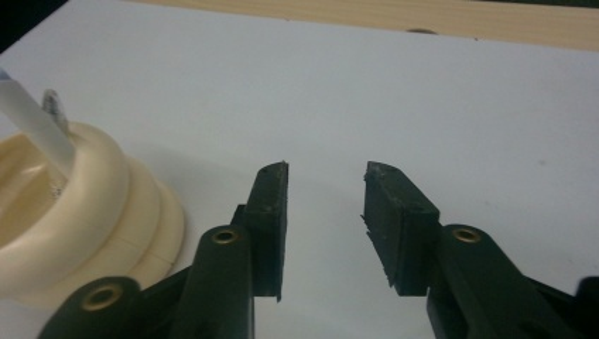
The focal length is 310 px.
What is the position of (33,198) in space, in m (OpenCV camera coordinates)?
(-0.173, 0.018, 0.198)

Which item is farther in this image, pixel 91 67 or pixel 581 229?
pixel 91 67

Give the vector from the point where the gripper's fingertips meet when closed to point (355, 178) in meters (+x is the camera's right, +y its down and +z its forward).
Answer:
(0.034, -0.002, 0.119)

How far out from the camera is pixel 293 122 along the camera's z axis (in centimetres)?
27.4

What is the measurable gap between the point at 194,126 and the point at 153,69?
0.406ft

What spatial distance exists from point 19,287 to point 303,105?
0.740 ft

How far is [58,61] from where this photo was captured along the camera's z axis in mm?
415

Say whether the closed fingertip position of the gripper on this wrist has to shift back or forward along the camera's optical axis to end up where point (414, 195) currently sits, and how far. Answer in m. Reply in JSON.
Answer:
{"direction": "back", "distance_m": 0.031}

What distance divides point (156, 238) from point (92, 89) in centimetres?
26.9

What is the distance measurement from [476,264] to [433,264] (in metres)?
0.015

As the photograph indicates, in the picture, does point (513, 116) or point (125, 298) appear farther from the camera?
point (513, 116)

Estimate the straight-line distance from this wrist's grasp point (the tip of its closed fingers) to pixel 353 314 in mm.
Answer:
107

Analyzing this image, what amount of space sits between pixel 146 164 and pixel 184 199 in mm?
63

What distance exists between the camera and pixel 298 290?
196 millimetres

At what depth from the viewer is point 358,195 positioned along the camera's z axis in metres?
0.223

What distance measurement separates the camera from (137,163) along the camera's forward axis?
0.686 feet

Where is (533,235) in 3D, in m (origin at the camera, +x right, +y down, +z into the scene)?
(0.144, 0.040, 0.186)

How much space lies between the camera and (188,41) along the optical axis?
0.379m

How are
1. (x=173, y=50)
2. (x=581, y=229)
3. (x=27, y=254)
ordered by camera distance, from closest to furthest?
(x=27, y=254) < (x=581, y=229) < (x=173, y=50)

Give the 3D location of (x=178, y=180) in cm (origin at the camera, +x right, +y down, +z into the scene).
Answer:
(-10.3, 0.9, 26.4)

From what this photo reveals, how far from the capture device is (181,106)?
1.038 feet

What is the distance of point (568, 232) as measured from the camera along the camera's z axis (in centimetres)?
18.4

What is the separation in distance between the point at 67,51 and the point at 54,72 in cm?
4.4

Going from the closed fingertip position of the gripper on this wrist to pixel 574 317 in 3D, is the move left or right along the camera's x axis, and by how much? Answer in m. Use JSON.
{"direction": "right", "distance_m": 0.044}

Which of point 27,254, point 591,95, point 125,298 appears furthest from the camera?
point 591,95

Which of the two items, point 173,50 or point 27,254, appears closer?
point 27,254

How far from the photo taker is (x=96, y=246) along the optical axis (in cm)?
15.6
